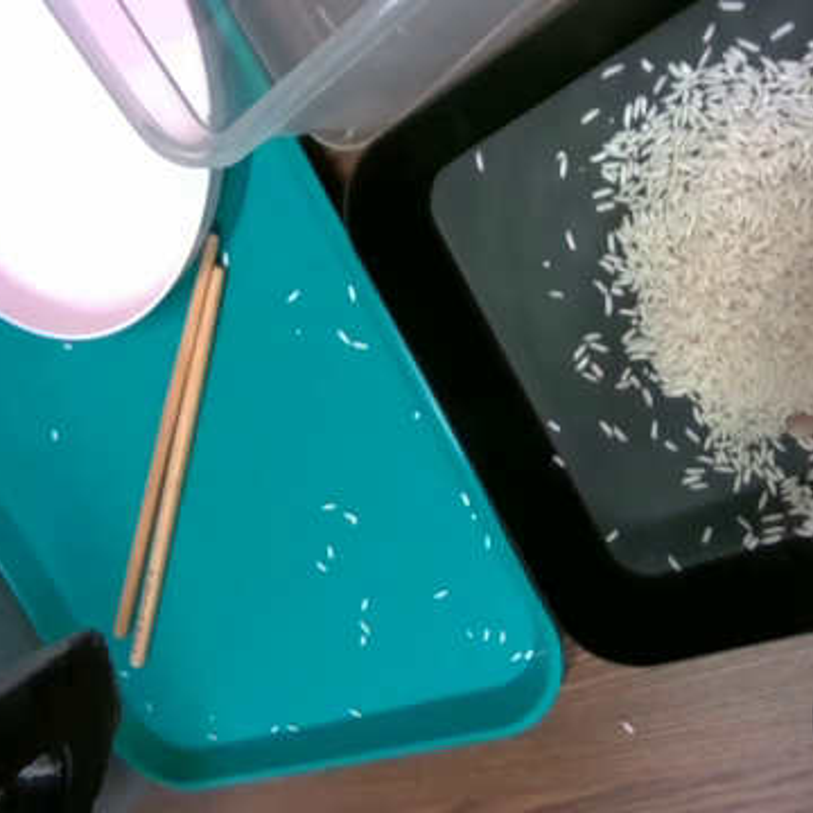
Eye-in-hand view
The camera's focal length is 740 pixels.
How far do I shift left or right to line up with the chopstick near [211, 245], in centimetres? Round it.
The left-right offset of the chopstick near [211, 245] with respect to the end effector is 10 cm to the left.
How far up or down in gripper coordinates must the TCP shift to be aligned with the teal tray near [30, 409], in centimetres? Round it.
The up/down move of the end effector in its own frame that lines it up with the teal tray near [30, 409] is 9 cm down.
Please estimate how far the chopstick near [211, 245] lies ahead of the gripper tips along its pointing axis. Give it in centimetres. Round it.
The remaining forward travel before the fingers are even with the chopstick near [211, 245] is 22 cm.
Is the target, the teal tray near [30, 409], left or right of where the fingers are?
Relative to the end effector, the teal tray near [30, 409] falls on the left.
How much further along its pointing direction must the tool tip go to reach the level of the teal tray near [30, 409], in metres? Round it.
The approach depth from the fingertips to the teal tray near [30, 409] is about 0.26 m.
